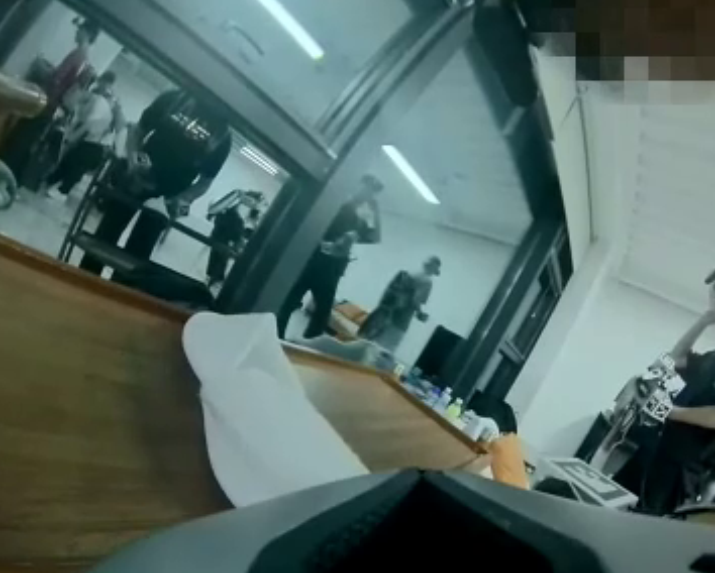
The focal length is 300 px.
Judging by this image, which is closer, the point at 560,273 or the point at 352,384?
the point at 352,384

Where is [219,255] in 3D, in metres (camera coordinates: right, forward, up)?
(-0.436, 0.952, 0.103)

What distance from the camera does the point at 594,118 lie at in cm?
152.5

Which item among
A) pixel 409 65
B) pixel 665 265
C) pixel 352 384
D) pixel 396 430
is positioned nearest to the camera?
pixel 396 430

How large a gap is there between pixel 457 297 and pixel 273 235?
1.43 metres

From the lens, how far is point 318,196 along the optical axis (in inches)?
31.83

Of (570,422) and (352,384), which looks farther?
(570,422)

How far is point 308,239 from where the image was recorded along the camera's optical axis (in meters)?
0.83

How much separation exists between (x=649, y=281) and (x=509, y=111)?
3.02 meters

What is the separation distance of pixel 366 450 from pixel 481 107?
5.747 ft

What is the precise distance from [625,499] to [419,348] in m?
1.80

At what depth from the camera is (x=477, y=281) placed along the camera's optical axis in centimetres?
202.7

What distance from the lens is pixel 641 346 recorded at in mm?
2501

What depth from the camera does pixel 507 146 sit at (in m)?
1.68

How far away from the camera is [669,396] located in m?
0.71

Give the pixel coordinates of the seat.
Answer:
(7, 400)

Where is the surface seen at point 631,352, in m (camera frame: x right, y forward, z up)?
(3.060, 2.545, -0.677)

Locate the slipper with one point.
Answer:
(257, 408)

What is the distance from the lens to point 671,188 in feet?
5.60
